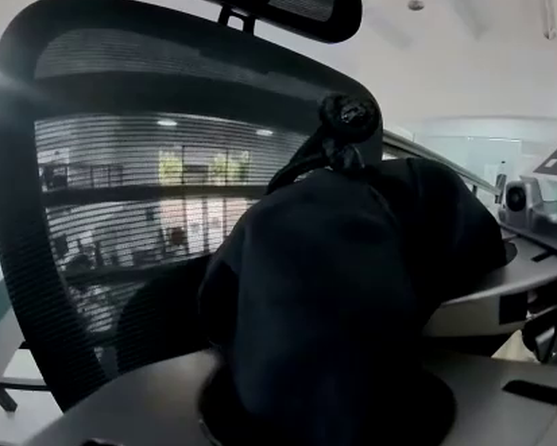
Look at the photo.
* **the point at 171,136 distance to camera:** 15.5 inches
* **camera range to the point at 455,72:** 80.9 inches
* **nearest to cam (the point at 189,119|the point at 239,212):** the point at 189,119
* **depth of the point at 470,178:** 39.6 inches
